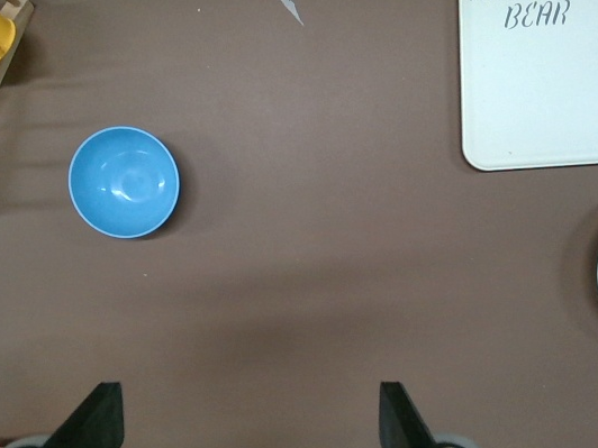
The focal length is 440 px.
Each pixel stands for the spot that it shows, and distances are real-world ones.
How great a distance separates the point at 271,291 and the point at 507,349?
33.3 centimetres

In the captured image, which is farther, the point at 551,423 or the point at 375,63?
the point at 551,423

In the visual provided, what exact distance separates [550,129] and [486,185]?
0.356 feet

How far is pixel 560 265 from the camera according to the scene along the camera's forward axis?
0.596m

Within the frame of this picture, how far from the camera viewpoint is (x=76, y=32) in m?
0.544

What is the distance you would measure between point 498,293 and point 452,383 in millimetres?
139

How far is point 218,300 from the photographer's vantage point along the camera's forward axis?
583 mm

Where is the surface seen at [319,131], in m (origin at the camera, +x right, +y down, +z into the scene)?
(0.026, -0.119, 0.568)

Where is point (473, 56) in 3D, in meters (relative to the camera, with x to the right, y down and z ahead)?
(0.224, -0.215, 0.567)

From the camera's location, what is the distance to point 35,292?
0.573m

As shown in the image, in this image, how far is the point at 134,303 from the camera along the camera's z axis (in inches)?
22.80

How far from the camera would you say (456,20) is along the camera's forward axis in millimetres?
562

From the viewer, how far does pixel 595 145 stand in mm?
582

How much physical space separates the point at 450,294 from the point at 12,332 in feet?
1.967

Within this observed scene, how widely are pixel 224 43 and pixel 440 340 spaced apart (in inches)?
19.19

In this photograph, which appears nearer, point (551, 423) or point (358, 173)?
point (358, 173)

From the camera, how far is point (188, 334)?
58.5 cm

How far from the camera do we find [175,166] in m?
0.518

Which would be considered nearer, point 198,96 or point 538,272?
point 198,96

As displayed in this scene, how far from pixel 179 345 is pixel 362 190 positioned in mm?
324

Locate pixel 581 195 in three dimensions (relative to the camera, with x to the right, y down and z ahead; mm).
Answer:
(373, -37, 588)
